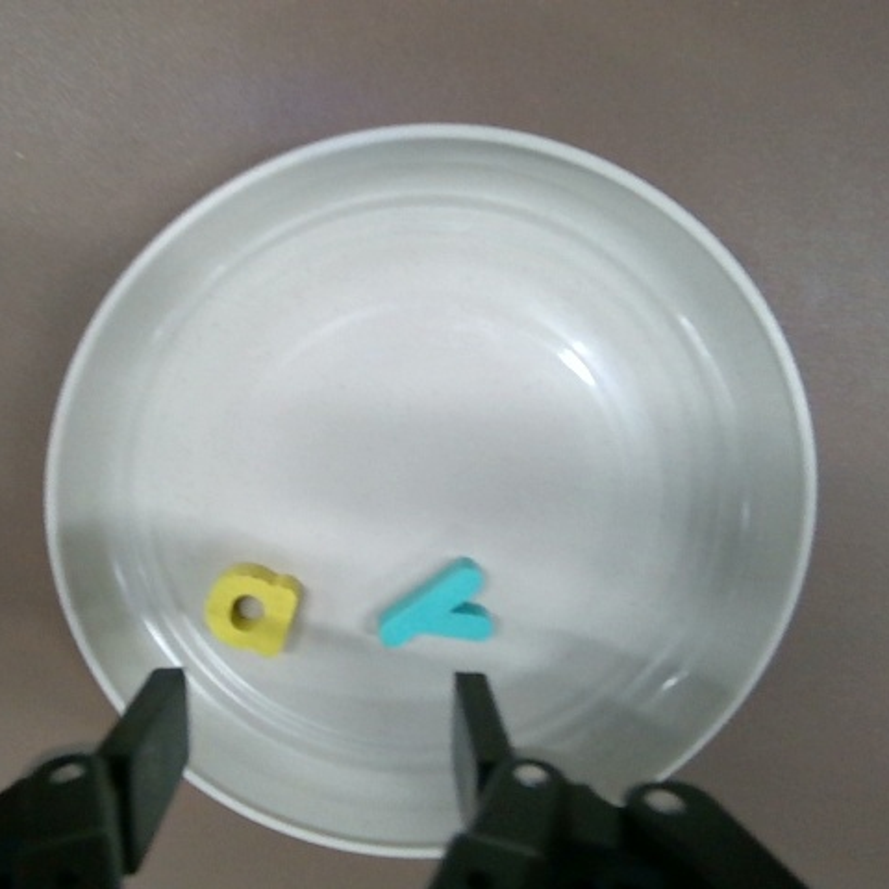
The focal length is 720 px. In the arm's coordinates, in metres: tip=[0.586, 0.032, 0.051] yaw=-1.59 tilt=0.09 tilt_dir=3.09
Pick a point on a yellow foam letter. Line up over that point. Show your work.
Yellow foam letter: at (258, 608)
Going straight down, the gripper lands at: (333, 616)
Error right in the picture ≈ -0.022 m
Error up in the picture ≈ 0.004 m
Picture right, in the arm's axes = (cos(yaw), sin(yaw)) = (cos(-1.59), sin(-1.59)) = (-0.019, -1.000)
Picture up, in the arm's axes = (-sin(yaw), cos(yaw)) = (1.000, -0.019)
Move = error right × picture right + error up × picture up = -0.022 × (-0.019, -1.000) + 0.004 × (1.000, -0.019) = (0.004, 0.022) m
Goal = tip + move = (0.586, 0.032) + (0.004, 0.022) = (0.590, 0.054) m
Length of the move = √(0.004² + 0.022²) = 0.022 m
Lined up before moving (within 0.02 m)? 0.022 ≥ 0.02, so no
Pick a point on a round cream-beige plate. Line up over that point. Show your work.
Round cream-beige plate: at (432, 206)
Going straight down, the gripper lands at: (333, 616)
Error right in the picture ≈ 0.028 m
Error up in the picture ≈ 0.115 m
Picture right, in the arm's axes = (cos(yaw), sin(yaw)) = (cos(-1.59), sin(-1.59)) = (-0.019, -1.000)
Picture up, in the arm's axes = (-sin(yaw), cos(yaw)) = (1.000, -0.019)
Move = error right × picture right + error up × picture up = 0.028 × (-0.019, -1.000) + 0.115 × (1.000, -0.019) = (0.114, -0.030) m
Goal = tip + move = (0.586, 0.032) + (0.114, -0.030) = (0.700, 0.002) m
Length of the move = √(0.114² + (-0.030)²) = 0.118 m
Lined up before moving (within 0.02 m)? 0.118 ≥ 0.02, so no
